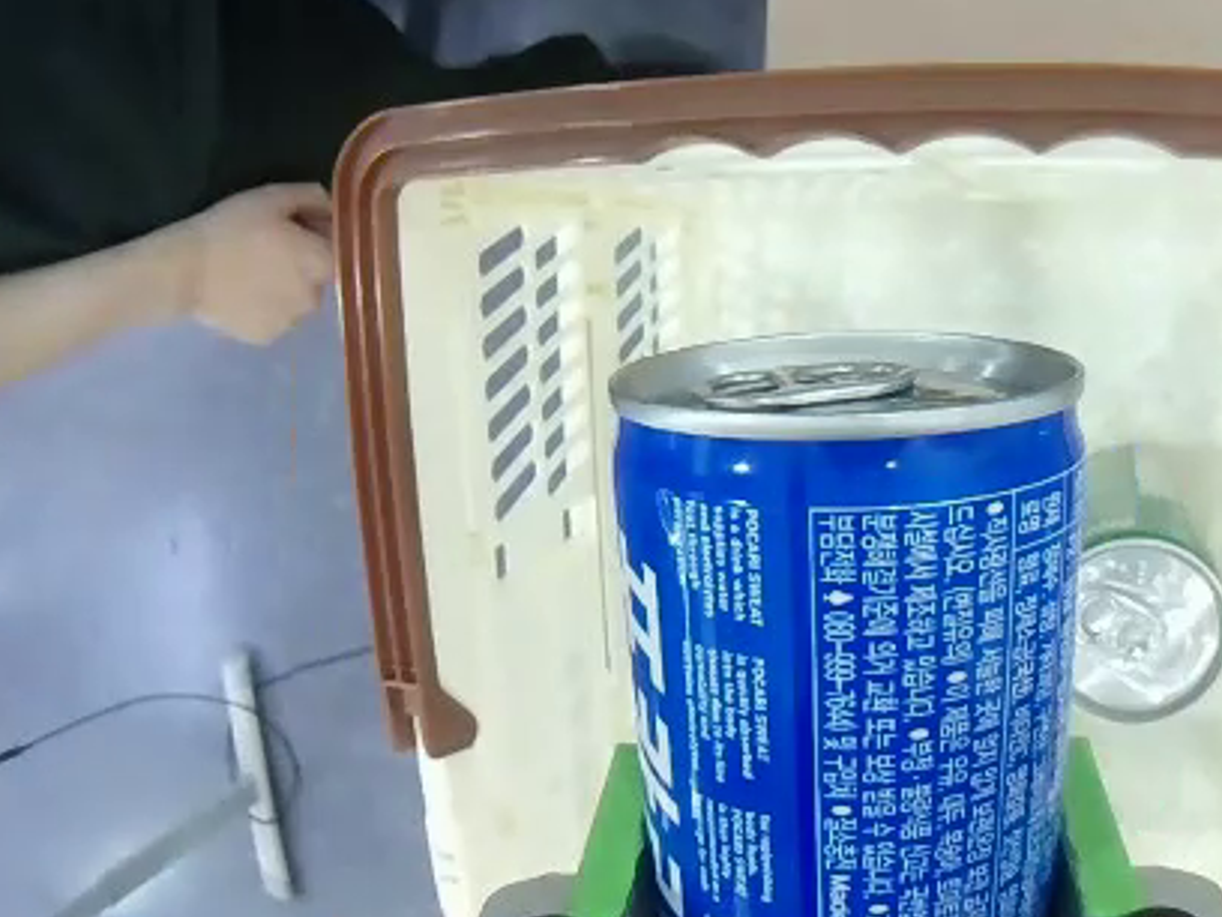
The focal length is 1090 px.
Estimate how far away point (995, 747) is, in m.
0.105
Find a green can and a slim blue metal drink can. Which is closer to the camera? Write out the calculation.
Green can: at (1151, 597), depth ≈ 27.0 cm
Slim blue metal drink can: at (852, 507), depth ≈ 9.7 cm
Compare the depths: 9.7 < 27.0
Answer: slim blue metal drink can
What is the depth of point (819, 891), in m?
0.105
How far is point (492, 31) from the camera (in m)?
1.179
